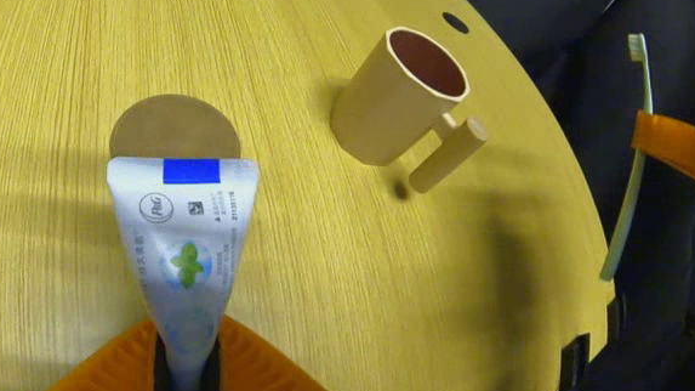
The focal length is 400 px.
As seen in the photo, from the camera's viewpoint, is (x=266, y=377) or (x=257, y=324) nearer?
(x=266, y=377)

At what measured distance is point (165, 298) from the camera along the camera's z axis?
0.093 m

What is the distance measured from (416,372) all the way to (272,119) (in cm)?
24.8

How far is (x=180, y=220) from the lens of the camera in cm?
9.1

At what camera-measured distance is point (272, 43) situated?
33.5cm

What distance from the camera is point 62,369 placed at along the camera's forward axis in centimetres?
14.4

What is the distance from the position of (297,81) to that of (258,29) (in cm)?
8.1

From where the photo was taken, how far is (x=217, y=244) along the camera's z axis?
9.6 cm

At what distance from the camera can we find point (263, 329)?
0.216 m

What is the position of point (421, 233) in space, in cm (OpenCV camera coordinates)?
(6.4, 3.6, 32.0)

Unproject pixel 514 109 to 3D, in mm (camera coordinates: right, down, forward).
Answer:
(266, -131, 536)

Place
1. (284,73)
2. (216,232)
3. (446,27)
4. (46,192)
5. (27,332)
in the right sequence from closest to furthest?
(216,232) < (27,332) < (46,192) < (284,73) < (446,27)

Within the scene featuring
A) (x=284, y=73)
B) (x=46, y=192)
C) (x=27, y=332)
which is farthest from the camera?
(x=284, y=73)

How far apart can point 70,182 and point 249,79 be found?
0.572 feet

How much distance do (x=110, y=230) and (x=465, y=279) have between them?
0.934 ft

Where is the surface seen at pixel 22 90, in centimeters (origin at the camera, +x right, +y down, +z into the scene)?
(-22.4, -8.5, 19.0)

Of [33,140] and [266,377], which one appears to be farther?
[33,140]

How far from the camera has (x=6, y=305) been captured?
139mm

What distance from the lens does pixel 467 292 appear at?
322 millimetres

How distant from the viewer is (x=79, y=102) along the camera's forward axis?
212mm

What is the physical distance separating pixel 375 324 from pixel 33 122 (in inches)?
11.24

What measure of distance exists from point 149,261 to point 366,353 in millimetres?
199

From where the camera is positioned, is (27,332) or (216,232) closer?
(216,232)
